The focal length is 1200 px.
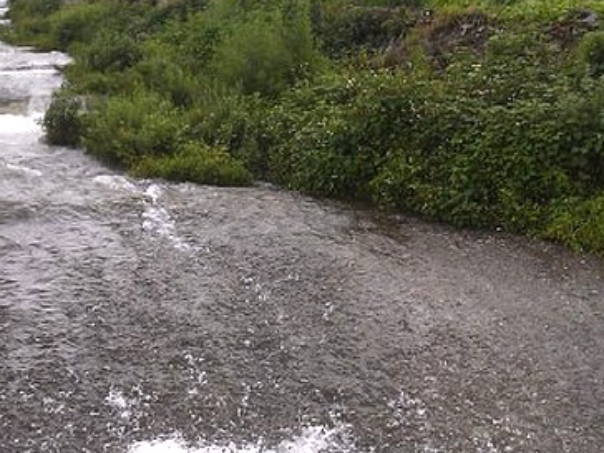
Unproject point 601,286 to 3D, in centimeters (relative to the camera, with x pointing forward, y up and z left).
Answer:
(1002, -48, -239)

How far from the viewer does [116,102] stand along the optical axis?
15.0 m

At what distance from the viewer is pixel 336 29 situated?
17267 millimetres

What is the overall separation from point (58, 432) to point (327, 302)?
278cm

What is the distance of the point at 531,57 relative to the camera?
13.5 m

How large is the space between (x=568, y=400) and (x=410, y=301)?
178cm

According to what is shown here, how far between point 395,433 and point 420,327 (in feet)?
5.20

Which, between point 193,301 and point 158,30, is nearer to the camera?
point 193,301

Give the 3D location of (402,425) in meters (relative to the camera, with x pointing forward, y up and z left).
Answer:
(7.60, -1.23, -0.61)

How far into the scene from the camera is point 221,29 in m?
19.1

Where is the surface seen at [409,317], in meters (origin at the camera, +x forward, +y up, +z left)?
(9.15, -0.68, -0.79)

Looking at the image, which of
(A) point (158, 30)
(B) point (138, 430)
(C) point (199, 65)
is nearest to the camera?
(B) point (138, 430)

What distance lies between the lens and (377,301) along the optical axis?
943 centimetres

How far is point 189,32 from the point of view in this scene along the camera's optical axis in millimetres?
20182

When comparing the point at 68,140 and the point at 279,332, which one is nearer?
the point at 279,332

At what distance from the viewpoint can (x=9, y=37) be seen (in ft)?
93.5

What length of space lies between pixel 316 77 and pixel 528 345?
687 cm

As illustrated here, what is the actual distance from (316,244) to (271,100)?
4.66 metres

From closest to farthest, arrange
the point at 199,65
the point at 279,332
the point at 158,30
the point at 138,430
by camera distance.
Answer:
the point at 138,430
the point at 279,332
the point at 199,65
the point at 158,30

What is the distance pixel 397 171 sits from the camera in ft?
40.2

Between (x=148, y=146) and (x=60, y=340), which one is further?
(x=148, y=146)

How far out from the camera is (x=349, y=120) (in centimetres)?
1288

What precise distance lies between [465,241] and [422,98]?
207 cm
